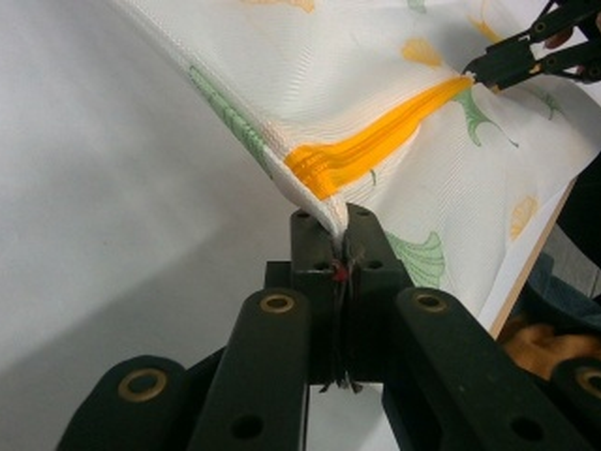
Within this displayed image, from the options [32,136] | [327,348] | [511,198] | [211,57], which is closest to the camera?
[327,348]

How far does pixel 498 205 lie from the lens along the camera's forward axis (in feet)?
0.776

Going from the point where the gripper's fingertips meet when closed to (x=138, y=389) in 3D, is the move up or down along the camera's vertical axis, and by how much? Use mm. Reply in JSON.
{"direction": "down", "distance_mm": 22}

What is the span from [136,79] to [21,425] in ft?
0.360

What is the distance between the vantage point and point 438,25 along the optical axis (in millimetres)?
295

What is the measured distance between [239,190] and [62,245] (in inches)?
2.41

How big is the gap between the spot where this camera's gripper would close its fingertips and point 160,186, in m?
0.061

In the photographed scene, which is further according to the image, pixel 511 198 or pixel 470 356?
pixel 511 198

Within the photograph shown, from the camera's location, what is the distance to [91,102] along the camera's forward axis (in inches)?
5.25

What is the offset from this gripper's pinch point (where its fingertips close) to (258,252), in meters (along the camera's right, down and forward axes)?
(-0.022, 0.007, 0.029)

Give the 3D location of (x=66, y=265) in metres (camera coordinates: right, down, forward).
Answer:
(-0.063, 0.011, 0.109)

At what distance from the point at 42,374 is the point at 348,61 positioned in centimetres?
19.1

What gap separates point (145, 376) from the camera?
0.060 m

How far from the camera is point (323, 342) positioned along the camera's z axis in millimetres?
82

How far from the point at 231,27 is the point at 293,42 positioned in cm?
3.0

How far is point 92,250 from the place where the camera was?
0.114 m

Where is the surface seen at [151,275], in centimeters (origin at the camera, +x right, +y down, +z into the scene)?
(-4.5, 1.5, 12.1)

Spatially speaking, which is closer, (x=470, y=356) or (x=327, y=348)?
(x=470, y=356)

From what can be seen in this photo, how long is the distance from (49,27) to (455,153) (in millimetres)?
200

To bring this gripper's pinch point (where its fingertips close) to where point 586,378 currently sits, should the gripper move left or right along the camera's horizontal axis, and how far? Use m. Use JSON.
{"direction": "right", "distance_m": 0.034}

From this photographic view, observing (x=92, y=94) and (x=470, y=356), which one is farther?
(x=92, y=94)

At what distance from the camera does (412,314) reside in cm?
6.9

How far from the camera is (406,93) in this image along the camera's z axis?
229mm

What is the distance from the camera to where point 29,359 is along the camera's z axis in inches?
3.86

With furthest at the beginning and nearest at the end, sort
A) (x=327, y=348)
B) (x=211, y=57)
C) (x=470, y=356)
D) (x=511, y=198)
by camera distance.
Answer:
(x=511, y=198), (x=211, y=57), (x=327, y=348), (x=470, y=356)

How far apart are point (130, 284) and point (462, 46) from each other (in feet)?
0.954

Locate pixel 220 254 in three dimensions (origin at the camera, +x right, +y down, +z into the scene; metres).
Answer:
(-0.027, 0.010, 0.136)
